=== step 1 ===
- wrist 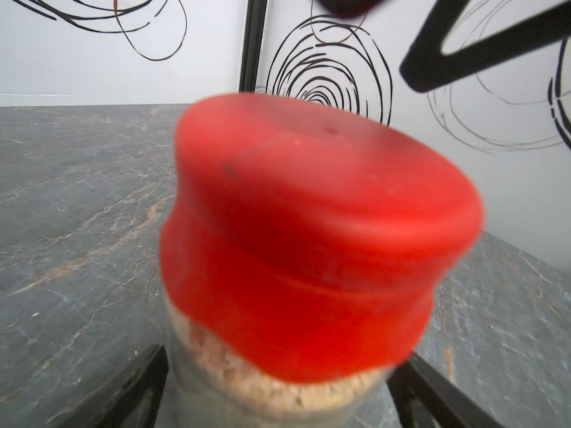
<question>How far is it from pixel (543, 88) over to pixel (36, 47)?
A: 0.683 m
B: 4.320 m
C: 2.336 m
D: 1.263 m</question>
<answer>A</answer>
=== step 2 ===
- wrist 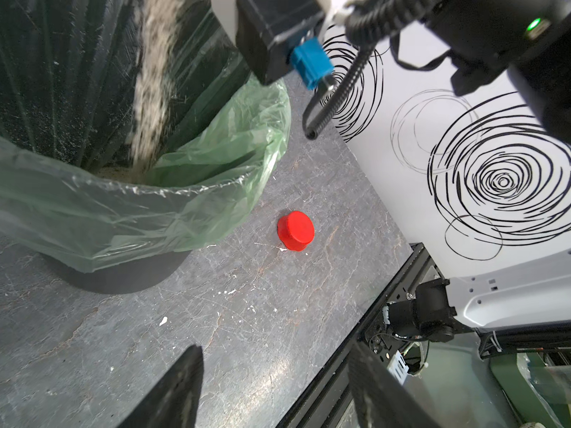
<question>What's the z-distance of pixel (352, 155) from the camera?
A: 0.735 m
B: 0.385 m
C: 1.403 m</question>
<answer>A</answer>
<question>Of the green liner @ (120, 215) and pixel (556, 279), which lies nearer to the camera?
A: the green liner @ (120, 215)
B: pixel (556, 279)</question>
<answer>A</answer>
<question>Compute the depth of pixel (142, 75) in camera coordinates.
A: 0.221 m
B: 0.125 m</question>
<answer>A</answer>
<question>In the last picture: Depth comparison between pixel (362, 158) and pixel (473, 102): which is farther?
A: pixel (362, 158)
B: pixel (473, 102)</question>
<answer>A</answer>
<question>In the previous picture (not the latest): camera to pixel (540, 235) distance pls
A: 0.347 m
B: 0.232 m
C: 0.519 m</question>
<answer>A</answer>
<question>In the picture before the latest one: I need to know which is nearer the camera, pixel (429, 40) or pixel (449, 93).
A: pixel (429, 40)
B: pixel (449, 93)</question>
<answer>A</answer>
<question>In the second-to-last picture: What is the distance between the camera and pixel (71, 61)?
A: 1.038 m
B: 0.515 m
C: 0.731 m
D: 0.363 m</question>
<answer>D</answer>
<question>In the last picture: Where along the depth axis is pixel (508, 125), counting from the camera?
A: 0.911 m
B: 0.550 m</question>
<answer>B</answer>
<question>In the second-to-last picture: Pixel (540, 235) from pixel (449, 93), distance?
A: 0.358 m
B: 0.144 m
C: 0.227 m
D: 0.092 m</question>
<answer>C</answer>
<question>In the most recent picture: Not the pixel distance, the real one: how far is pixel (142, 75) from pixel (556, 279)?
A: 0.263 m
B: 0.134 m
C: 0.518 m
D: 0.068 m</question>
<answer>C</answer>
